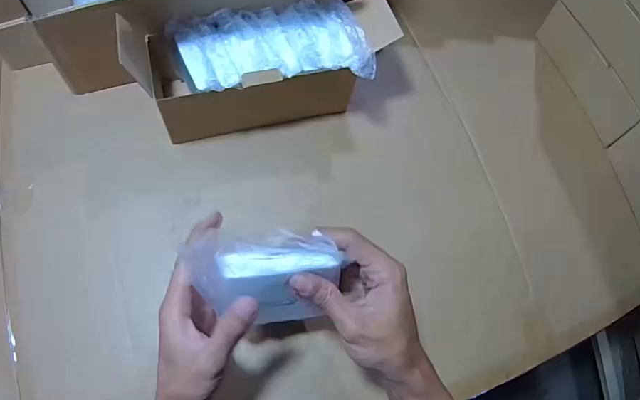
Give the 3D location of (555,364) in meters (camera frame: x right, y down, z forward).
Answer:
(0.762, 0.489, 1.166)

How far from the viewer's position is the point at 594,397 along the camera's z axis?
1177 millimetres

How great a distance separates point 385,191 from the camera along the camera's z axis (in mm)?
502

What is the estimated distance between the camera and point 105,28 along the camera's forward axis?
0.393 metres

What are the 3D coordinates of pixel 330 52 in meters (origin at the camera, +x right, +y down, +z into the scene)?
(0.014, -0.153, 0.441)

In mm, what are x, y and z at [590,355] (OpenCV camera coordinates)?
(910, 475, 1171)

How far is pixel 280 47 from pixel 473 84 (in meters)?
0.302

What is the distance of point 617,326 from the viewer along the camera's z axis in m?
1.157

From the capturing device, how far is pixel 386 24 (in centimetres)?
44.4

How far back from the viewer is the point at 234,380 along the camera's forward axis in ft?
1.335

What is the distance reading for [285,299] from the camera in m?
0.350

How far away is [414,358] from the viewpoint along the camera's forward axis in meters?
0.321

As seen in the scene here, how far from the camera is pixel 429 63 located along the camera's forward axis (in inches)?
23.26
